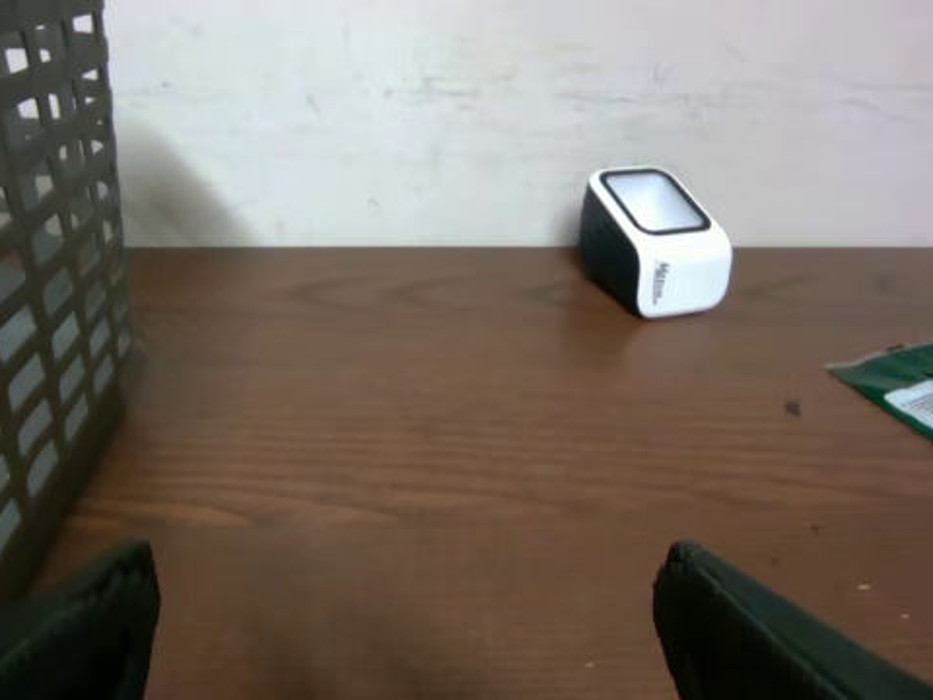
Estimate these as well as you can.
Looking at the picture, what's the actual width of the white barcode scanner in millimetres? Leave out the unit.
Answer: 120
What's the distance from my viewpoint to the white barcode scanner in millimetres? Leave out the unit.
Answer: 485
